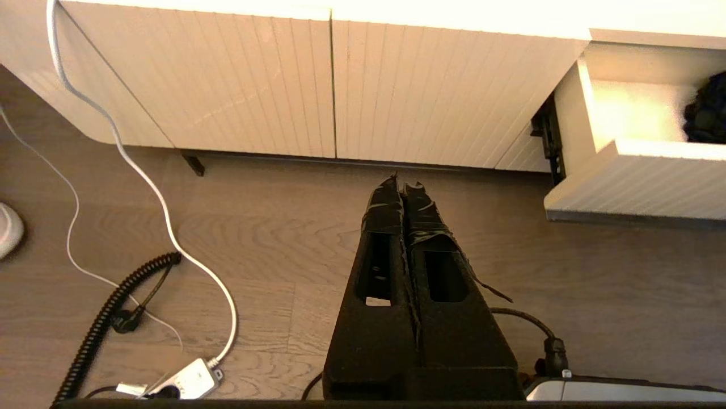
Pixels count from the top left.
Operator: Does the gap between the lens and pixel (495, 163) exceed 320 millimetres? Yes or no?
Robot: Yes
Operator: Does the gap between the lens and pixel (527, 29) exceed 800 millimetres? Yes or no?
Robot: No
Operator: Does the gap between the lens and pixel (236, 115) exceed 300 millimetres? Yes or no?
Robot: Yes
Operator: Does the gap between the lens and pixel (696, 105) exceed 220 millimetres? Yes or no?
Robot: Yes
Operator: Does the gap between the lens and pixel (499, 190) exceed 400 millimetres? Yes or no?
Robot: Yes
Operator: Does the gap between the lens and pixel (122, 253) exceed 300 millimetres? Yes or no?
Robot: Yes
